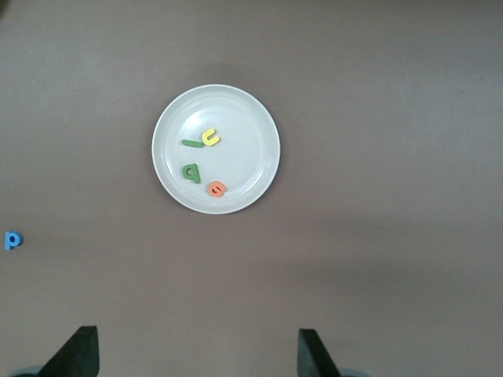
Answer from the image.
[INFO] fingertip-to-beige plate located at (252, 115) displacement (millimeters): right by 59, up by 166, forward by 381
